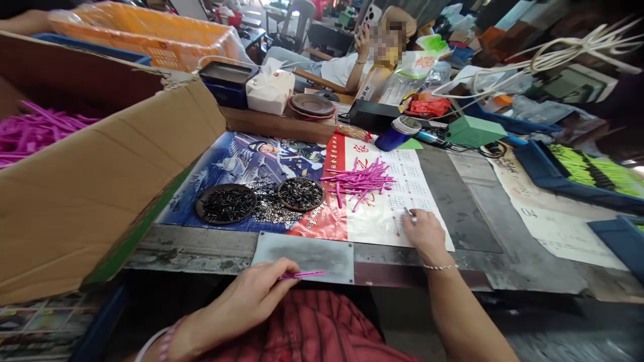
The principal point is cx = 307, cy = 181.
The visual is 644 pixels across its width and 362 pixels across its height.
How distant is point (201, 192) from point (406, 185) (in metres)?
0.563

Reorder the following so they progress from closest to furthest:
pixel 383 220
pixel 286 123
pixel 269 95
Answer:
pixel 269 95 < pixel 383 220 < pixel 286 123

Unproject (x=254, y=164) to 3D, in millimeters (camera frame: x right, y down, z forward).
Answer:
(-143, -61, 431)

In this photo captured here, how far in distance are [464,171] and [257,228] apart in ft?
2.463

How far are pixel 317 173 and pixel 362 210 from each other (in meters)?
0.176

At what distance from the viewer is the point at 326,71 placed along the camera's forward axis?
3.758ft

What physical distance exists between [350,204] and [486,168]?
64.6 cm

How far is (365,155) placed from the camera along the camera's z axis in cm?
52.9

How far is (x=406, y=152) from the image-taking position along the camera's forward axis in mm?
578

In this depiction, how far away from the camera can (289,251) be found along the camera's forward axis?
1.029ft

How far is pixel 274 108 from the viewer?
396 millimetres

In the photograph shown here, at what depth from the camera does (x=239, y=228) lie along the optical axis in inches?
12.92

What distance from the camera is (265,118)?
0.430 metres

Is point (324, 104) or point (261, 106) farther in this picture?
point (324, 104)

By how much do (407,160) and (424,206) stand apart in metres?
0.217

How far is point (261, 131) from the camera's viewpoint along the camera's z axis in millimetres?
482

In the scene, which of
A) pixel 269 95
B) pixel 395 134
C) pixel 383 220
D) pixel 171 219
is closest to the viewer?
pixel 171 219

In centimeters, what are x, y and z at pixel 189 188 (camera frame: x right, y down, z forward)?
(-26.7, 2.2, 36.1)

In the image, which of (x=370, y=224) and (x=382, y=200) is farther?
(x=382, y=200)

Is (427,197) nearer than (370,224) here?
No

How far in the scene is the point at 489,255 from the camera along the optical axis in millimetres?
412

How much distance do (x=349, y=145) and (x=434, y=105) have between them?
534 mm

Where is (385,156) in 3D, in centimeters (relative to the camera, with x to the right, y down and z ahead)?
(26.9, -11.4, 54.7)
